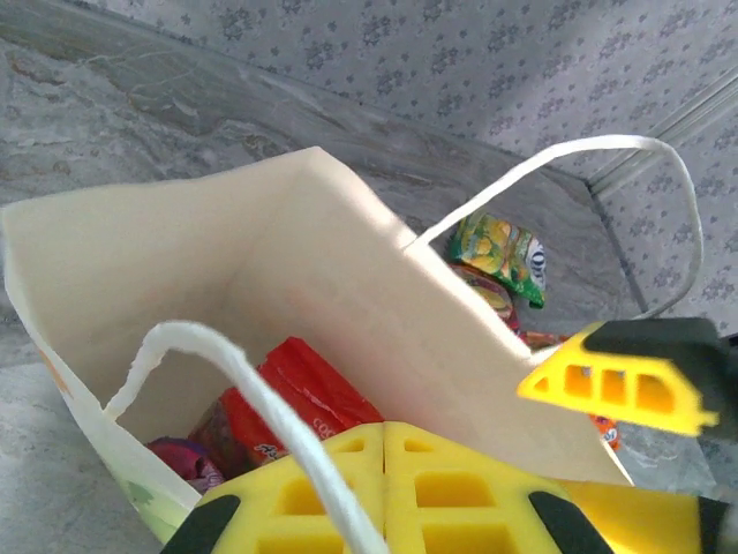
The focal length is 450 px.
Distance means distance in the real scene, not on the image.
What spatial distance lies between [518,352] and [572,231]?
65.0 cm

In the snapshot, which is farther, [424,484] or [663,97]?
[663,97]

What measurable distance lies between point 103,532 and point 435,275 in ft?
0.945

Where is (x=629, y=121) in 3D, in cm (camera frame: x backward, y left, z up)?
(-83.2, -47.3, 29.0)

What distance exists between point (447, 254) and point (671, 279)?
0.504 meters

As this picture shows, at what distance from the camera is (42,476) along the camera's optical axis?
305 mm

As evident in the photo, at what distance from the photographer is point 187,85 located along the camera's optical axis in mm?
534

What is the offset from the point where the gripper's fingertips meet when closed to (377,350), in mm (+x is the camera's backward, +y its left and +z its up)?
(-186, -1, -9)

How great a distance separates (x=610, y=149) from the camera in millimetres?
895

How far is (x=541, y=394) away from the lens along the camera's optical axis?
0.518ft

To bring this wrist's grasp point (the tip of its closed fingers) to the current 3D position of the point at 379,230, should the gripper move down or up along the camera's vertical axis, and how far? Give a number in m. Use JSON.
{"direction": "up", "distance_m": 0.060}

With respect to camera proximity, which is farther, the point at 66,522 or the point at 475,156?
the point at 475,156

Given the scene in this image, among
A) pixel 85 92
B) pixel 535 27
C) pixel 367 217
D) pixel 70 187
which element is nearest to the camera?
pixel 367 217

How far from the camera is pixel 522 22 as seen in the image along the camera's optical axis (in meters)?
0.632

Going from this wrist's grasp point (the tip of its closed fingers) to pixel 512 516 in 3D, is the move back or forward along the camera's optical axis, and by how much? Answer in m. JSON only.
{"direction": "back", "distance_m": 0.035}

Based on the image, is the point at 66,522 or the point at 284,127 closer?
the point at 66,522

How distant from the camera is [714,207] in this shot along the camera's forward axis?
0.779 meters

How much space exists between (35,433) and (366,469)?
34.9cm

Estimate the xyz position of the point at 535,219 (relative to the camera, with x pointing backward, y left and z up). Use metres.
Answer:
(-0.767, -0.274, 0.098)

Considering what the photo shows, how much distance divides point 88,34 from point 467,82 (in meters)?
0.512

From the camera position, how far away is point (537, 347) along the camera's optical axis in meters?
0.584

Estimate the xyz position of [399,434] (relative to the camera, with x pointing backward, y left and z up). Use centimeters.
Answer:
(-8.3, -0.5, -2.9)

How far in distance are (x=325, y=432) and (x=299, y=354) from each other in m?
0.049

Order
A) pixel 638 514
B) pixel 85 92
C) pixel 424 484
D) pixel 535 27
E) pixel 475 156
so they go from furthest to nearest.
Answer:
pixel 475 156
pixel 535 27
pixel 85 92
pixel 638 514
pixel 424 484

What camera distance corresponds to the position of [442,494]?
0.234 feet

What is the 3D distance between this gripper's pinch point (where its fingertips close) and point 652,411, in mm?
85

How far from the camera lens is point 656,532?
14.3cm
